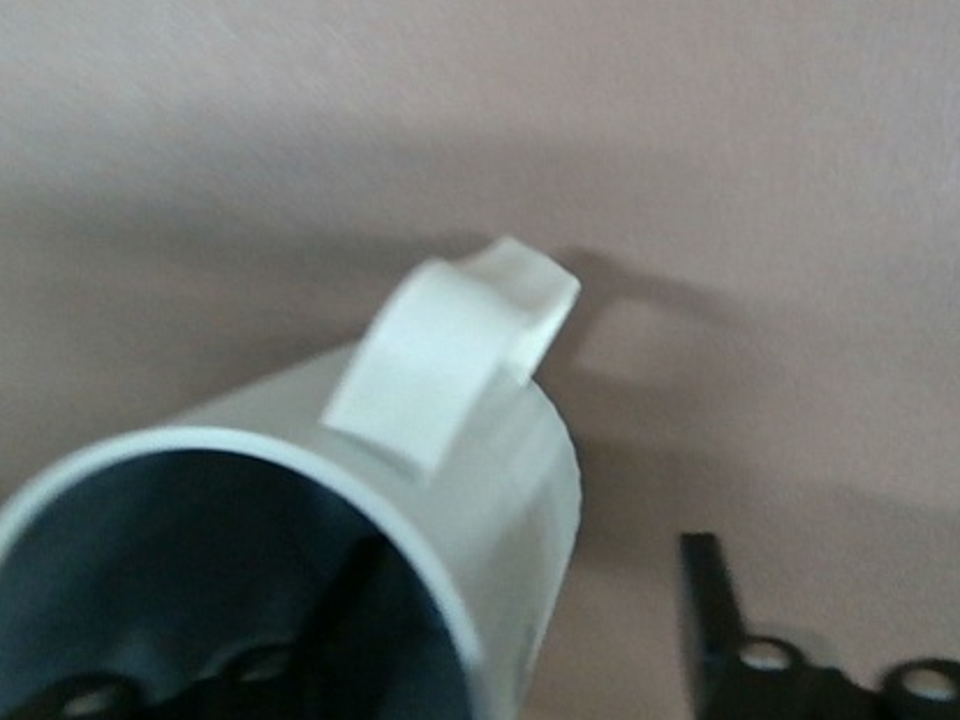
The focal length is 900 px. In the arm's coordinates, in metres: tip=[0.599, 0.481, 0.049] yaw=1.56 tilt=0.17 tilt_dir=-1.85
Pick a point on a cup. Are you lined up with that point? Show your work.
Cup: pixel (431, 489)
Spot straight below the gripper: (539, 575)
Error right in the image ~ -0.009 m
Error up in the image ~ 0.026 m
Image right, in the arm's axes = (cos(yaw), sin(yaw)) = (cos(1.56), sin(1.56)) = (0.011, 1.000)
Image up, in the arm's axes = (-sin(yaw), cos(yaw)) = (-1.000, 0.011)
Move = error right * image right + error up * image up = -0.009 * (0.011, 1.000) + 0.026 * (-1.000, 0.011) = (-0.026, -0.009) m
Goal = tip + move = (0.599, 0.481) + (-0.026, -0.009) = (0.573, 0.472) m
Length of the move = sqrt((-0.026)**2 + (-0.009)**2) = 0.028 m
Lined up (within 0.02 m)? 0.028 >= 0.02, so no
